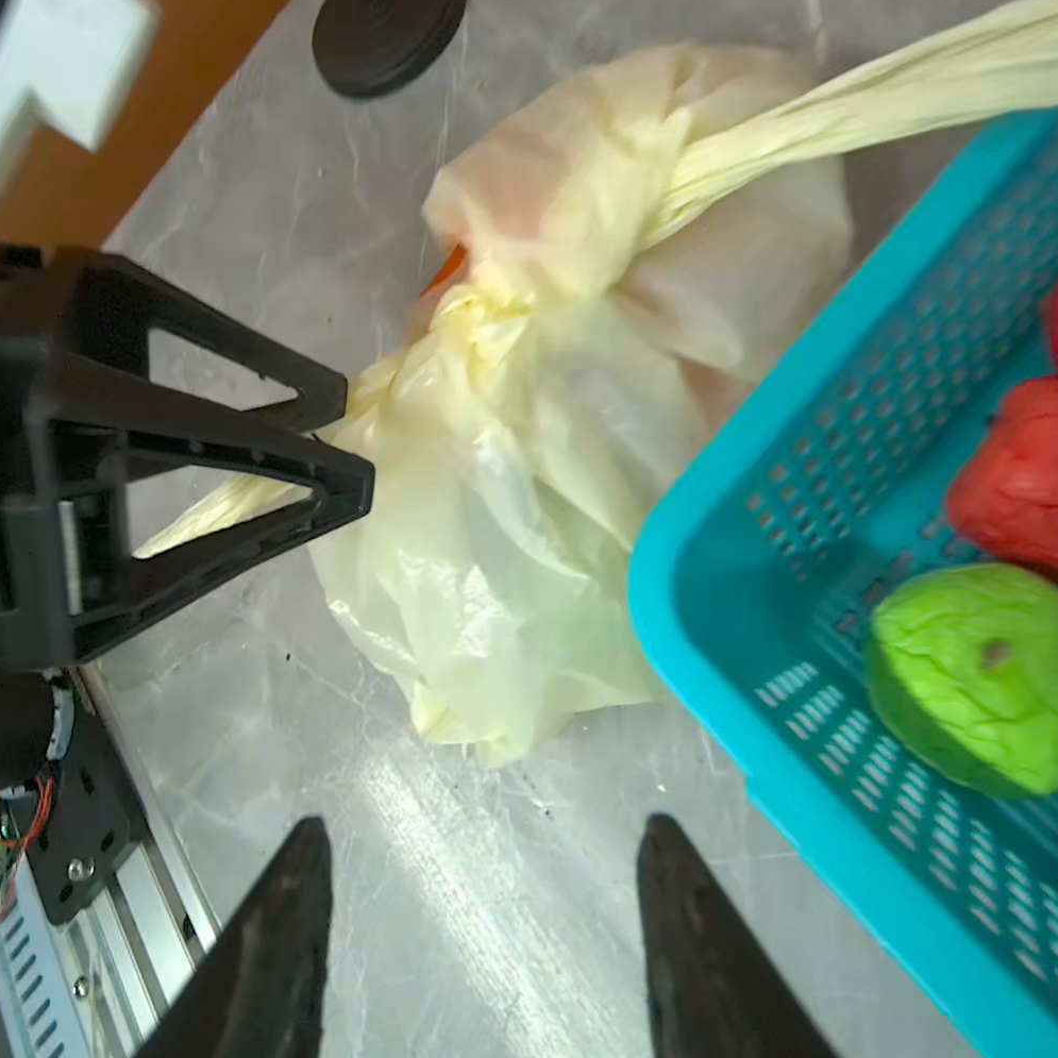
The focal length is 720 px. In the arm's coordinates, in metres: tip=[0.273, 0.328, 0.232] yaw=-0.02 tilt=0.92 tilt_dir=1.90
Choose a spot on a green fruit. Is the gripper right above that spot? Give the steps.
Green fruit: pixel (990, 659)
Where the gripper would land: (719, 798)
Error right in the picture ≈ 0.088 m
Error up in the picture ≈ 0.038 m
Picture right, in the arm's axes = (cos(yaw), sin(yaw)) = (cos(-0.02), sin(-0.02)) = (1.000, -0.020)
Picture up, in the arm's axes = (-sin(yaw), cos(yaw)) = (0.020, 1.000)
Move = error right × picture right + error up × picture up = 0.088 × (1.000, -0.020) + 0.038 × (0.020, 1.000) = (0.089, 0.036) m
Goal = tip + move = (0.273, 0.328) + (0.089, 0.036) = (0.362, 0.364) m
Length of the move = √(0.089² + 0.036²) = 0.096 m
Lined up (within 0.02 m)? 0.096 ≥ 0.02, so no
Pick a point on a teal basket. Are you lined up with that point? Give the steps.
Teal basket: pixel (799, 518)
Where the gripper would land: (719, 798)
Error right in the picture ≈ 0.043 m
Error up in the picture ≈ 0.084 m
Picture right, in the arm's axes = (cos(yaw), sin(yaw)) = (cos(-0.02), sin(-0.02)) = (1.000, -0.020)
Picture up, in the arm's axes = (-sin(yaw), cos(yaw)) = (0.020, 1.000)
Move = error right × picture right + error up × picture up = 0.043 × (1.000, -0.020) + 0.084 × (0.020, 1.000) = (0.045, 0.083) m
Goal = tip + move = (0.273, 0.328) + (0.045, 0.083) = (0.318, 0.411) m
Length of the move = √(0.045² + 0.083²) = 0.094 m
Lined up (within 0.02 m)? 0.094 ≥ 0.02, so no
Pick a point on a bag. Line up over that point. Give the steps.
Bag: pixel (643, 220)
Where the gripper would land: (719, 798)
Error right in the picture ≈ 0.012 m (as if seen from straight overhead; perspective puts the point's pixel left of the landing spot)
Error up in the picture ≈ 0.159 m
Picture right, in the arm's axes = (cos(yaw), sin(yaw)) = (cos(-0.02), sin(-0.02)) = (1.000, -0.020)
Picture up, in the arm's axes = (-sin(yaw), cos(yaw)) = (0.020, 1.000)
Move = error right × picture right + error up × picture up = 0.012 × (1.000, -0.020) + 0.159 × (0.020, 1.000) = (0.015, 0.159) m
Goal = tip + move = (0.273, 0.328) + (0.015, 0.159) = (0.288, 0.487) m
Length of the move = √(0.015² + 0.159²) = 0.160 m
Lined up to begin with (within 0.02 m)? 0.160 ≥ 0.02, so no
